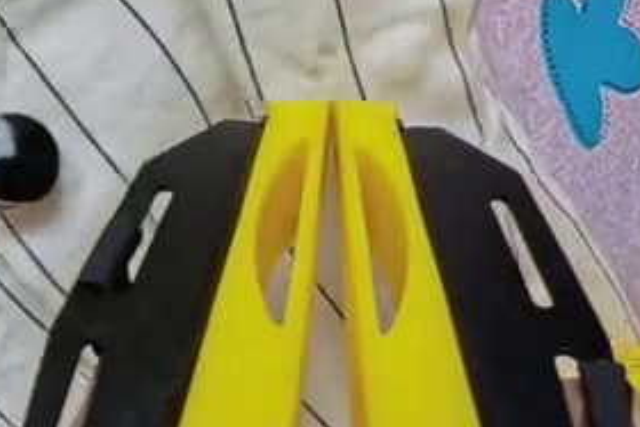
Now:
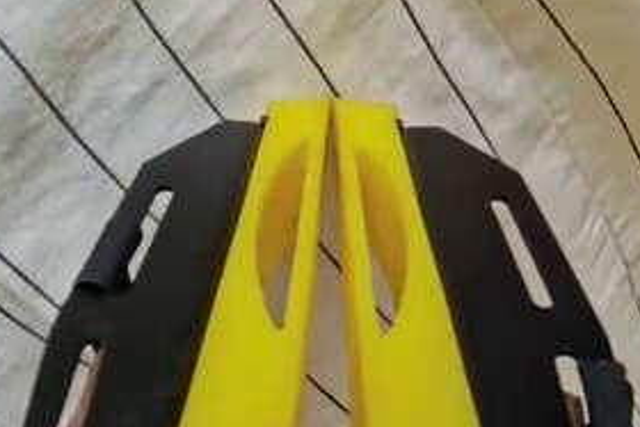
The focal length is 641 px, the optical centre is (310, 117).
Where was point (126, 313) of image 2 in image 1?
on the gripper
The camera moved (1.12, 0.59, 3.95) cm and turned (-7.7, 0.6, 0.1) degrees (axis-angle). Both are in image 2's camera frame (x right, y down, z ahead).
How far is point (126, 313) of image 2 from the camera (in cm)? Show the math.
Same point in image 1: it moves with the camera, so can't triangulate
Depth: about 7.9 cm
